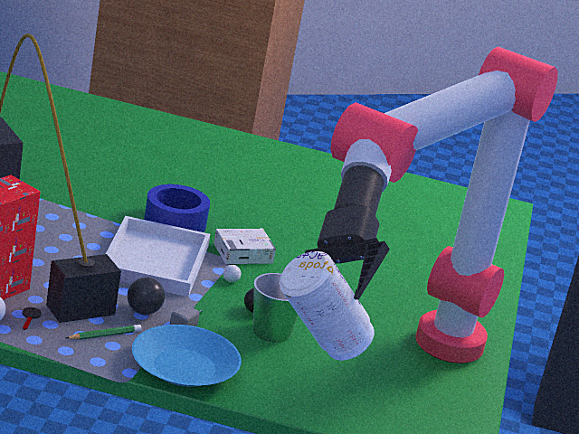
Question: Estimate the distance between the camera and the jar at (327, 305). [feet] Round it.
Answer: Roughly 6 feet from the viewpoint.

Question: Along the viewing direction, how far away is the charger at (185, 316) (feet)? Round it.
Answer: Somewhere near 7 feet.

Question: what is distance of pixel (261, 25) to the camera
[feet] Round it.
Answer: Approximately 12 feet.

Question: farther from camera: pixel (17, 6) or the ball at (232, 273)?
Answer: It's pixel (17, 6).

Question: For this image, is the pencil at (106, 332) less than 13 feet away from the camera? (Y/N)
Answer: Y

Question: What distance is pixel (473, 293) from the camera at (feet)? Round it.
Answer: Depth: 7 feet.

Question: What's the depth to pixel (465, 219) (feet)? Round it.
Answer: Roughly 7 feet.

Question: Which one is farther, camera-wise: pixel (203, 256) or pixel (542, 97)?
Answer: Pixel (203, 256), by depth.

